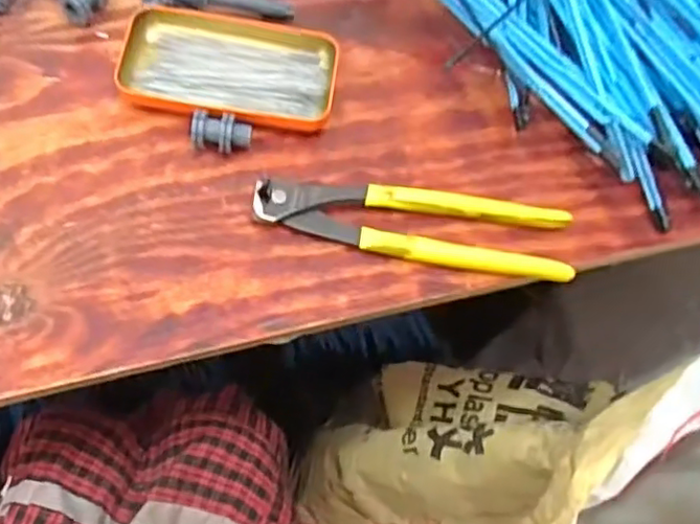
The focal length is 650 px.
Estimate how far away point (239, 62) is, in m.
0.436
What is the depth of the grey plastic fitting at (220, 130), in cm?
42.2
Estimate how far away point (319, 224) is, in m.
0.402
